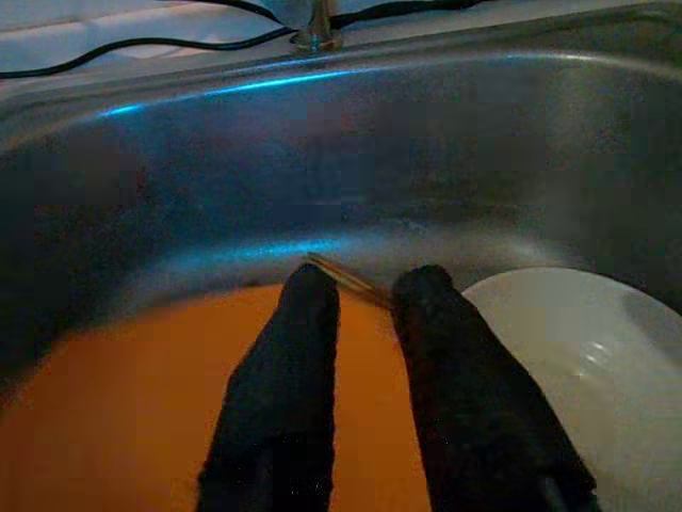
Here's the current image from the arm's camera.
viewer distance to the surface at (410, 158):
13.7 inches
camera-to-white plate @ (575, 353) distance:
10.9 inches
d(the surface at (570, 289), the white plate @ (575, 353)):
1.7 inches
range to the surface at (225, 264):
15.9 inches
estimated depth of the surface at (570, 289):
11.4 inches
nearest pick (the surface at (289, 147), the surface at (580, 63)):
the surface at (580, 63)
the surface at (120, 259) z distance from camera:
14.7 inches
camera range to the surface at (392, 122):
13.0 inches
